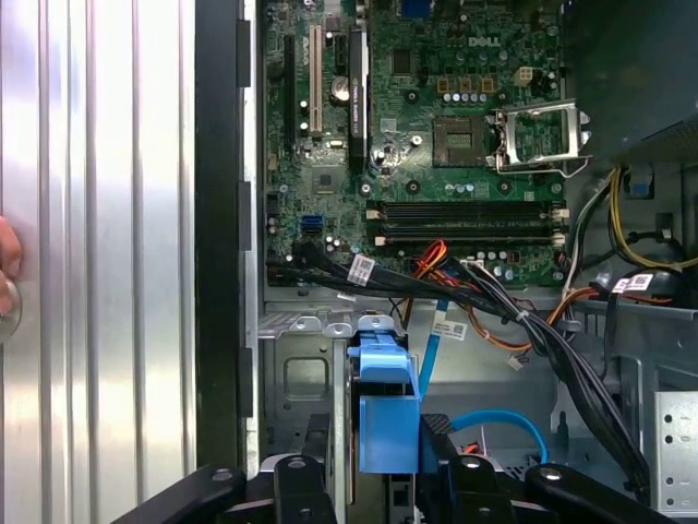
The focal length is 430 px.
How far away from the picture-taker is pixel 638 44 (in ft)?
0.91

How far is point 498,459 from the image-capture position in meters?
0.36

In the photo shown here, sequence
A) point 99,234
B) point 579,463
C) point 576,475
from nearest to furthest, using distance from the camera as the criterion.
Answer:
1. point 576,475
2. point 579,463
3. point 99,234

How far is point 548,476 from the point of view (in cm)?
10.7

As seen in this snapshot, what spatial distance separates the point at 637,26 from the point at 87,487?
538 millimetres

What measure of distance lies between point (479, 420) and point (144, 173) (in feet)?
1.16

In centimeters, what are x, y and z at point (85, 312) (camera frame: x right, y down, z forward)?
(-22.2, 3.9, 36.5)

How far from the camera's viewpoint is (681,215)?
0.36 metres

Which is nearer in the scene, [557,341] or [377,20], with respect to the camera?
[557,341]

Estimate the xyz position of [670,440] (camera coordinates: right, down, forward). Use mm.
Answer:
(157, 84, 207)

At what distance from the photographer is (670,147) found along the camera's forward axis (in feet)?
0.95

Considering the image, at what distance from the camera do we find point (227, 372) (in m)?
0.19

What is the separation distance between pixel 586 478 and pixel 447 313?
0.689ft

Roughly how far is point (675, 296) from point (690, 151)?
0.11 metres

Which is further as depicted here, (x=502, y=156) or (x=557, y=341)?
(x=502, y=156)

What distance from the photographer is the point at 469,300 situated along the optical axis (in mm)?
292

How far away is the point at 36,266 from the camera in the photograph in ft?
1.20

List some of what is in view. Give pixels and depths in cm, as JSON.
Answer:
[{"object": "motherboard", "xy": [436, 143], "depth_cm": 35.2}, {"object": "disk", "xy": [387, 405], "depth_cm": 14.9}]
